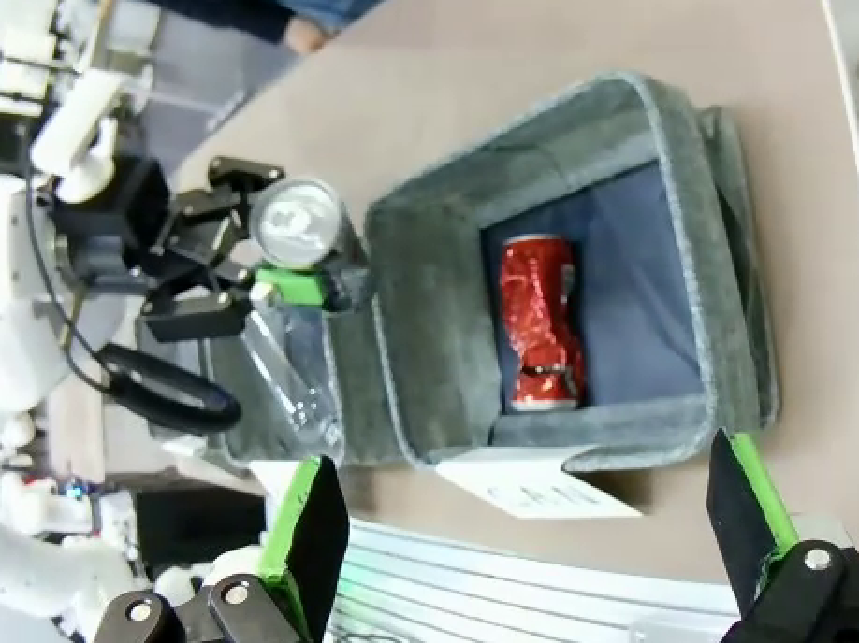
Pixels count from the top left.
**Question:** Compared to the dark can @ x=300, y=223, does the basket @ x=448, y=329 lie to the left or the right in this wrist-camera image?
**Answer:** right

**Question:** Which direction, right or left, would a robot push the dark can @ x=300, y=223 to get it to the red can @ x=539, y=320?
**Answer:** right

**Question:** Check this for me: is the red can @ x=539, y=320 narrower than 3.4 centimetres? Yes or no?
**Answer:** no

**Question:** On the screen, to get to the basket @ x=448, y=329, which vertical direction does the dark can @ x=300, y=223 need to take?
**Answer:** down

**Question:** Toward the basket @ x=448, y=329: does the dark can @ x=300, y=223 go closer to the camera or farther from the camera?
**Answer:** farther

